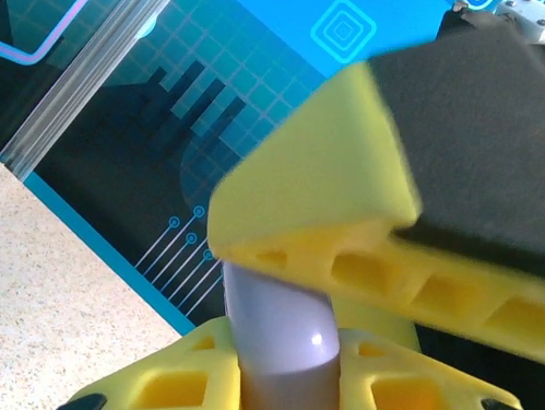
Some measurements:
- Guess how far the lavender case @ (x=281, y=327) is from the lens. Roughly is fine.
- 0.07 m
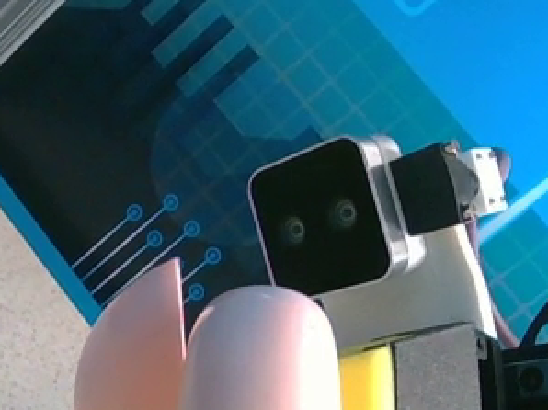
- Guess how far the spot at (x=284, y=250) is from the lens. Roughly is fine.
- 0.21 m
